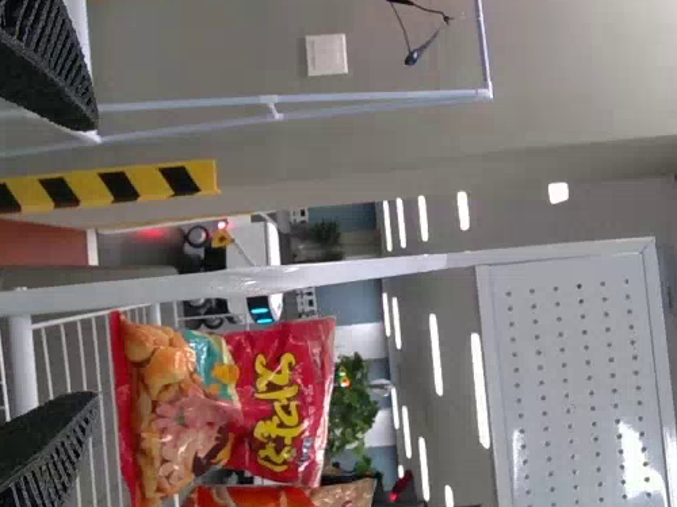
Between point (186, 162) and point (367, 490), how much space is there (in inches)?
50.60

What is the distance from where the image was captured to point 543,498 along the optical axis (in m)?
0.559

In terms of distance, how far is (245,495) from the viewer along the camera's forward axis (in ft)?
1.639

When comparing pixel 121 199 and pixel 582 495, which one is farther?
pixel 121 199

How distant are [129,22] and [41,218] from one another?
0.762 meters

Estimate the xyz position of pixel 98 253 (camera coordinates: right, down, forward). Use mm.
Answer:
(-1182, 0, 2547)

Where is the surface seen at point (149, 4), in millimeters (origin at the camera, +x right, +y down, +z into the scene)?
(-588, -776, 1622)

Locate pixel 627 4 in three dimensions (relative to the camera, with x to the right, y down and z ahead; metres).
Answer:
(0.843, -0.729, 1.599)

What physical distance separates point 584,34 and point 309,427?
5.094ft

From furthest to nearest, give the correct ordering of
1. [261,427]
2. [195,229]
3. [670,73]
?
[195,229] > [670,73] > [261,427]

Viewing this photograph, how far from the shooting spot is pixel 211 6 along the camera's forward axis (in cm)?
162.1

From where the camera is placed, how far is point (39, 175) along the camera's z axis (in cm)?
160.4

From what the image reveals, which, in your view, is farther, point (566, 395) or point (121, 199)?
point (121, 199)

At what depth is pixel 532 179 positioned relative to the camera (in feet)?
6.813

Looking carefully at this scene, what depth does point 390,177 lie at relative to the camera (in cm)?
175.3

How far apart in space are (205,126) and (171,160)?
0.161 meters

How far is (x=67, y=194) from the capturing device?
62.95 inches

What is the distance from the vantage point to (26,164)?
1610 millimetres

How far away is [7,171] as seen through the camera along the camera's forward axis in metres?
1.600

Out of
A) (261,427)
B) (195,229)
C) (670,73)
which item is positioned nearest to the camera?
(261,427)

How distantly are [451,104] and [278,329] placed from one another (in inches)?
49.32

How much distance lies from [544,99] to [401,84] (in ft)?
1.374
